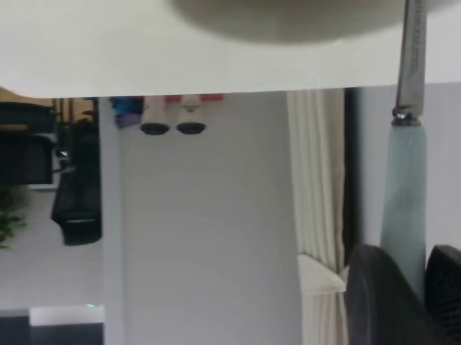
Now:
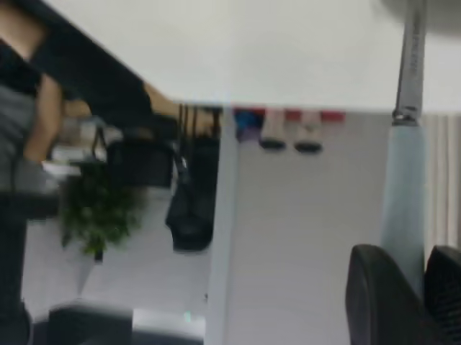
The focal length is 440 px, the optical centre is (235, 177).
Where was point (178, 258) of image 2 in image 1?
[70, 252]
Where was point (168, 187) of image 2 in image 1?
[50, 181]
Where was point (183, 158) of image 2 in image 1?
[63, 149]
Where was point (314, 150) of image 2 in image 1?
[198, 131]
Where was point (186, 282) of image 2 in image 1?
[84, 276]
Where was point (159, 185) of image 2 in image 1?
[38, 180]
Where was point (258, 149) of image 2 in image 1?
[140, 134]
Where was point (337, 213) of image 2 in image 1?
[226, 191]
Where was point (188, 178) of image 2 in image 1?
[72, 169]
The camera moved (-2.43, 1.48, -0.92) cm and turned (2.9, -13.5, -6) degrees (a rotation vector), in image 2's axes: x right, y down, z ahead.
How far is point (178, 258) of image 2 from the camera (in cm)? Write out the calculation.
Match in image 1: (70, 252)
Lens distortion: small
With the camera's turn undone = (70, 252) rotated by (-2.9, 13.5, 6) degrees = (172, 258)
Shift in x = 172 − 178 = -6 px, too small to triangulate
Estimated depth ≈ 394.6 cm
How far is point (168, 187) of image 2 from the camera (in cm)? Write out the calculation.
Match in image 1: (50, 181)
Lens distortion: small
With the camera's turn undone = (50, 181) rotated by (-2.9, 13.5, 6) degrees = (162, 189)
Shift in x = 162 − 168 = -6 px, too small to triangulate
Estimated depth ≈ 236.3 cm
